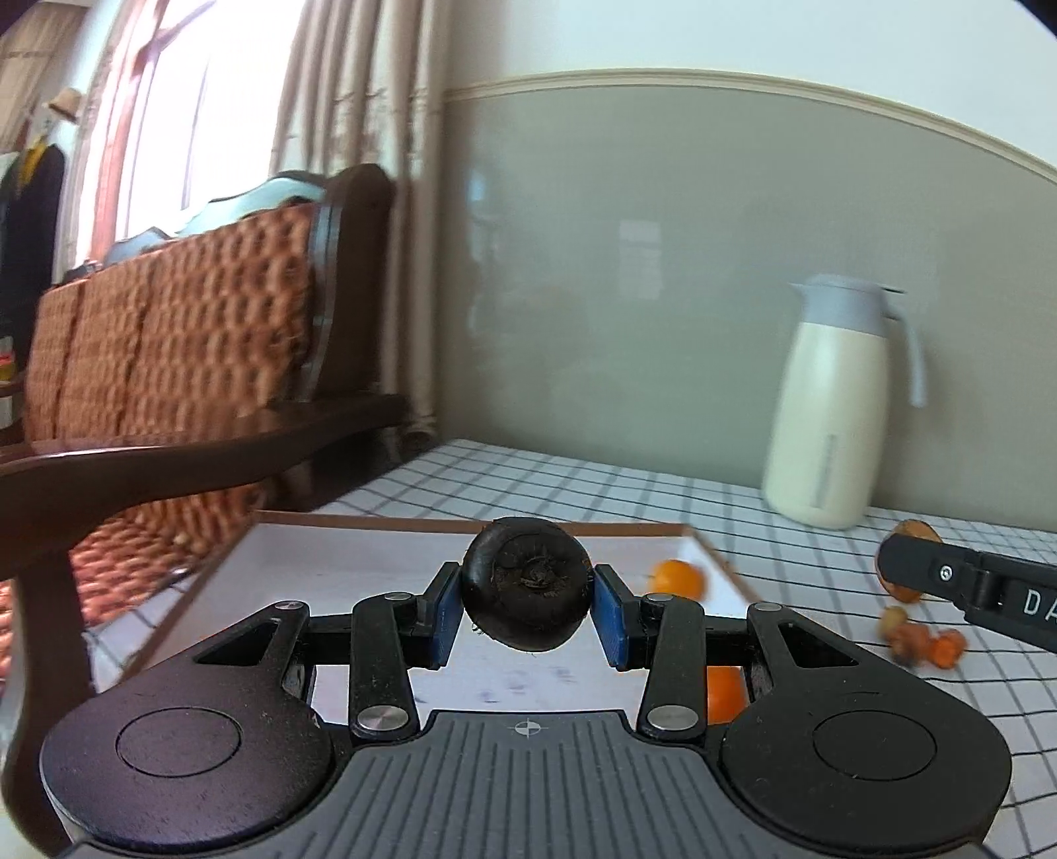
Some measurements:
If you tore the picture into two strips with a vertical tear separating the dark fruit at (526, 573) from the tall cream jug, which strip would the tall cream jug be on, the left or right strip?
=> Right.
Would nudging the dark fruit at (526, 573) leftward in the camera's view give it more room from the tall cream jug?
=> Yes.
If a grayscale depth render shows close things white and distant things black, which would be blacker, the tall cream jug or the dried fruit at (893, 616)?
=> The tall cream jug.
